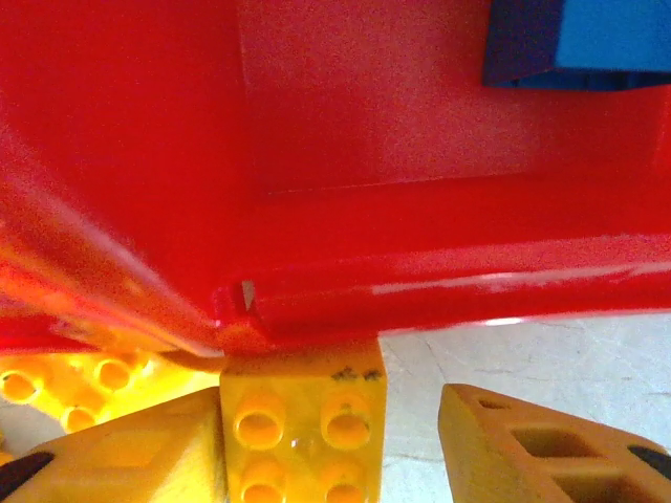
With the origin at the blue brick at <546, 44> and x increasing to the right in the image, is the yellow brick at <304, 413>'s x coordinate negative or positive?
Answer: negative
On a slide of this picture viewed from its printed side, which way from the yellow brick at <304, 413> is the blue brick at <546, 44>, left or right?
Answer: right
